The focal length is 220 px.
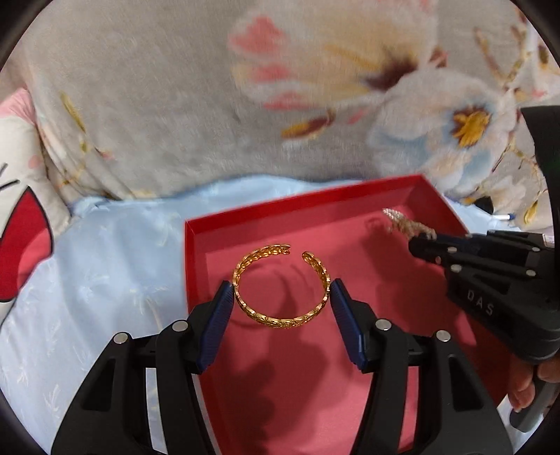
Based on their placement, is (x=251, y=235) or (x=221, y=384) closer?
(x=221, y=384)

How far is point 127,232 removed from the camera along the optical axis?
0.695 feet

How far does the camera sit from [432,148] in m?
0.195

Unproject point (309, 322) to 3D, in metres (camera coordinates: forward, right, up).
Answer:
(0.156, 0.023, -0.075)

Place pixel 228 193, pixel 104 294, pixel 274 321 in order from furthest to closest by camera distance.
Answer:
pixel 228 193
pixel 104 294
pixel 274 321

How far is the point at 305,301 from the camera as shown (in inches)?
6.55

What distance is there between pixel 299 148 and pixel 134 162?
8.09 inches

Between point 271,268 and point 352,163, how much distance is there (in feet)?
0.499

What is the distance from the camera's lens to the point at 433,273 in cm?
17.5

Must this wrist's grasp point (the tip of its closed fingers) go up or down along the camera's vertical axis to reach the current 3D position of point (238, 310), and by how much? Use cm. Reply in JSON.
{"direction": "down", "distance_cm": 3.2}

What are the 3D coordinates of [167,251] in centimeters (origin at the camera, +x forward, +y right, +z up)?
(19.9, -11.6, -2.5)

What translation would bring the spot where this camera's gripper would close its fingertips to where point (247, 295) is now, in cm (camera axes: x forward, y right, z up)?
(3.9, -2.7, -2.1)

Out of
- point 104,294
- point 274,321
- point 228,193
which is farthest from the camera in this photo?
point 228,193

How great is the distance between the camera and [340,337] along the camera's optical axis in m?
0.147

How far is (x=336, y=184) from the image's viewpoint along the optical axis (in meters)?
0.255

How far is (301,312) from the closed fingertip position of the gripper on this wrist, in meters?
0.048

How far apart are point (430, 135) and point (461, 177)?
107 millimetres

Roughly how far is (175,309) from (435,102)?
316 mm

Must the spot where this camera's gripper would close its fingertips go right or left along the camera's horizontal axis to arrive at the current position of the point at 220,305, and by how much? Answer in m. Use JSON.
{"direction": "left", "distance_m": 0.026}

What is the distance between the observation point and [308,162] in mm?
235

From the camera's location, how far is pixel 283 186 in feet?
0.831

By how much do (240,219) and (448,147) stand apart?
251mm

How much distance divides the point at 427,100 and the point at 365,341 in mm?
220

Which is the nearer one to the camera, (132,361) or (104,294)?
(132,361)

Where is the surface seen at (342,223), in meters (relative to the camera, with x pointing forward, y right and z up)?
(0.212, 0.063, 0.003)

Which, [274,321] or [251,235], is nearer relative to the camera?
[274,321]

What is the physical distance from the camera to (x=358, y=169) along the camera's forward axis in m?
0.240
